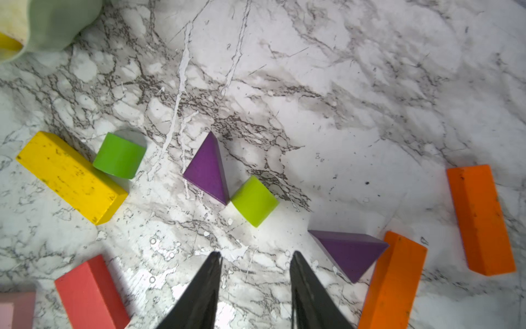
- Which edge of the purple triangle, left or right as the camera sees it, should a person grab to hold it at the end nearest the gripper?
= left
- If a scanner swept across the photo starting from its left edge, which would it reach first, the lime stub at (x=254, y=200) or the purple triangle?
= the lime stub
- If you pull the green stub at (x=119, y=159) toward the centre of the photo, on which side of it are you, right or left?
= right
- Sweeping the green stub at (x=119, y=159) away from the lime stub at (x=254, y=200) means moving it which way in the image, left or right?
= left
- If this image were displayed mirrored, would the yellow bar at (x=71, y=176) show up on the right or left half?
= right
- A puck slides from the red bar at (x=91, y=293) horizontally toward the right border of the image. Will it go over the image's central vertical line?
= yes
